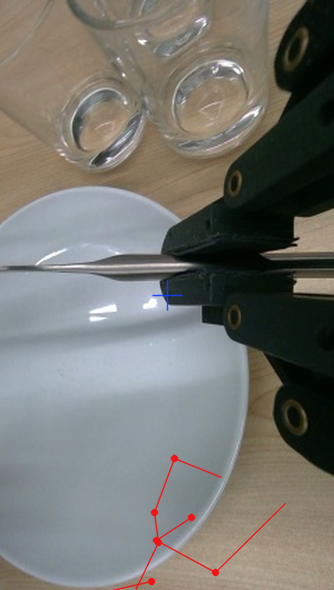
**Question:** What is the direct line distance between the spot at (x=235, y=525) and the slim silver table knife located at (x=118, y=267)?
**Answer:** 13.1 centimetres

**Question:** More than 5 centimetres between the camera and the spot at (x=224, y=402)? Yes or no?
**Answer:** yes

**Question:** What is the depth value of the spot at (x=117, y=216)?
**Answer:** 16.6 centimetres

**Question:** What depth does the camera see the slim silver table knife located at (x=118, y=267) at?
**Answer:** 10.0 centimetres

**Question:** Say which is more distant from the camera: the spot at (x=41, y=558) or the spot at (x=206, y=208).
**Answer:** the spot at (x=41, y=558)

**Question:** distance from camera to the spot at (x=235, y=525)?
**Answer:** 13.9 centimetres

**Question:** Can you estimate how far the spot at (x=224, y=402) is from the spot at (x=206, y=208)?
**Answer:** 8.7 centimetres

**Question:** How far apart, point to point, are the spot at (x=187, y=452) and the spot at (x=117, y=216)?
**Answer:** 12.5 centimetres

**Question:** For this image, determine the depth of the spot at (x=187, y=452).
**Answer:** 13.8 centimetres

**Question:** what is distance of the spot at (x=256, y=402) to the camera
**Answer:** 14.3 centimetres

